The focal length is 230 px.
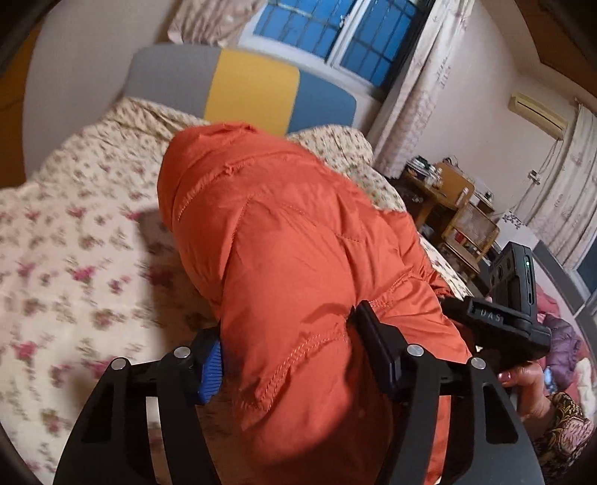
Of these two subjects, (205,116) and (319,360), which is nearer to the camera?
(319,360)

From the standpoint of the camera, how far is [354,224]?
0.496 ft

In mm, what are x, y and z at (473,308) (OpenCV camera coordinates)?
(147, 48, 150)

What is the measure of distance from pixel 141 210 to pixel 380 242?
0.33m

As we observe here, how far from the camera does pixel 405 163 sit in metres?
1.59

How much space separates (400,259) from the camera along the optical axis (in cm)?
15.8

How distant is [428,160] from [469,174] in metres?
0.86

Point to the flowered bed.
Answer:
(75,243)

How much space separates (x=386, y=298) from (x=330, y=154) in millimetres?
1123

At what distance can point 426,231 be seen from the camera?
188.8 centimetres

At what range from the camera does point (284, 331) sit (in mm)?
91

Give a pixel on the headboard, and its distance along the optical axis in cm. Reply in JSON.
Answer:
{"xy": [246, 86], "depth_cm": 80.8}

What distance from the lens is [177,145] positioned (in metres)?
0.17

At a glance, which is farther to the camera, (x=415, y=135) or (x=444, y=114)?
(x=444, y=114)

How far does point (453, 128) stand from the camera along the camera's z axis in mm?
1714

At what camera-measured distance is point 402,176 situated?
1.69 metres

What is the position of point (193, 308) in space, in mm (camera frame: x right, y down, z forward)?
(-110, 59, 220)

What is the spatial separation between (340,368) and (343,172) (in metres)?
1.17

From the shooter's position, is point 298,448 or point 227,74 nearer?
point 298,448
